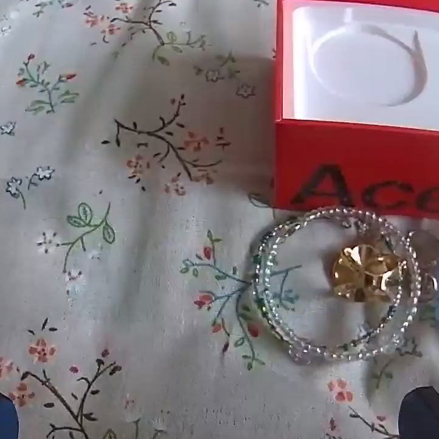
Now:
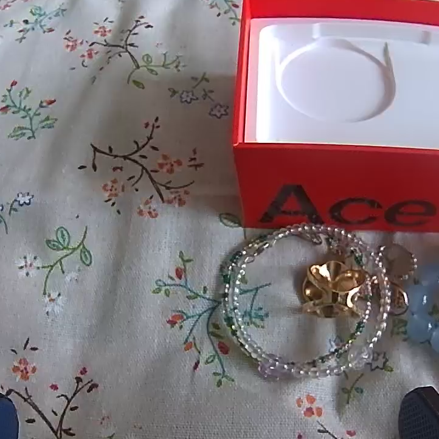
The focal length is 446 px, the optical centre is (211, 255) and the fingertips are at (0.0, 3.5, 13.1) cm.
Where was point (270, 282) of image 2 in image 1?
[300, 264]
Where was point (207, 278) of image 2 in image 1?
[236, 259]
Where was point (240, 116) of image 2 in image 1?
[279, 92]
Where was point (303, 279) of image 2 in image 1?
[333, 262]
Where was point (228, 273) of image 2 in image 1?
[258, 254]
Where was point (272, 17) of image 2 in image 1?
out of view
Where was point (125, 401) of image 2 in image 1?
[151, 384]
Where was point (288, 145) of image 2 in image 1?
[333, 124]
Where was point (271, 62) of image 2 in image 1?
[304, 44]
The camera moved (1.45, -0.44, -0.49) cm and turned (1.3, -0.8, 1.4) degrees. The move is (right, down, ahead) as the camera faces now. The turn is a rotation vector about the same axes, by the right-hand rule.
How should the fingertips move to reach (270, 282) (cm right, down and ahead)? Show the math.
Match in image 1: (300, 264)
Lens distortion: small
With the camera's turn undone = (300, 264) rotated by (-1.3, 0.8, -1.4) degrees = (307, 272)
Parallax in x = 307 - 270 = 37 px
Pixels from centre = 307 - 211 = 96 px
Depth = (focal length × move right - pixels from centre × move ahead) / parallax = (446 × 1.45 - 96 × (-0.49)) / 37 = (646.7 - (-47.04)) / 37 = 693.74 / 37 = 18.7 cm
Right of the camera = (x - centre x) × depth / focal length = (270 - 211) × 18.7 / 446 = 2.5 cm
Down from the camera = (y - centre y) × depth / focal length = (282 - 255) × 18.7 / 446 = 1.1 cm
Offset = (right, down, depth) - fingertips = (2.5, 1.1, 18.7) - (0.0, 3.5, 13.1) = (2.5, -2.4, 5.6) cm
Between the fingers? no
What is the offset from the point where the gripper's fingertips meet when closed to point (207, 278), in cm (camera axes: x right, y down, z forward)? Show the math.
Match in image 1: (236, 259)
Lens distortion: small
With the camera's turn undone = (236, 259) rotated by (-1.3, 0.8, -1.4) degrees = (242, 268)
Parallax in x = 242 - 207 = 35 px
Pixels from centre = 242 - 211 = 31 px
Depth = (focal length × move right - pixels from centre × move ahead) / parallax = (446 × 1.45 - 31 × (-0.49)) / 35 = (646.7 - (-15.19)) / 35 = 661.89 / 35 = 18.9 cm
Right of the camera = (x - centre x) × depth / focal length = (207 - 211) × 18.9 / 446 = -0.2 cm
Down from the camera = (y - centre y) × depth / focal length = (278 - 255) × 18.9 / 446 = 1.0 cm
Offset = (right, down, depth) - fingertips = (-0.2, 1.0, 18.9) - (0.0, 3.5, 13.1) = (-0.2, -2.5, 5.8) cm
Between the fingers? no
